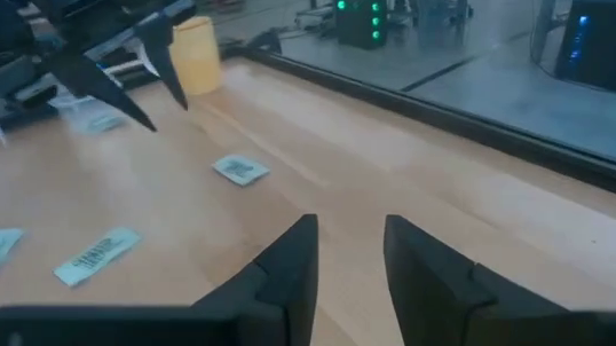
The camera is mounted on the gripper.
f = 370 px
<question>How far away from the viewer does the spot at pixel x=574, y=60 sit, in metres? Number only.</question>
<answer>2.512</answer>
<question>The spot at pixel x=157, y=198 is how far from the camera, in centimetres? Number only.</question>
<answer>37.3</answer>
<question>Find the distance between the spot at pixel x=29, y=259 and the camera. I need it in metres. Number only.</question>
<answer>0.321</answer>
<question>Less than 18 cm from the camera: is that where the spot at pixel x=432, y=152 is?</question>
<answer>no</answer>
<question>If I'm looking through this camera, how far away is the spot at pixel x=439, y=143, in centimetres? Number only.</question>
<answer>38.9</answer>
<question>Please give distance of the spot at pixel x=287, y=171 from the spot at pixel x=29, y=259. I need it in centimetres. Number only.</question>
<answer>23.9</answer>
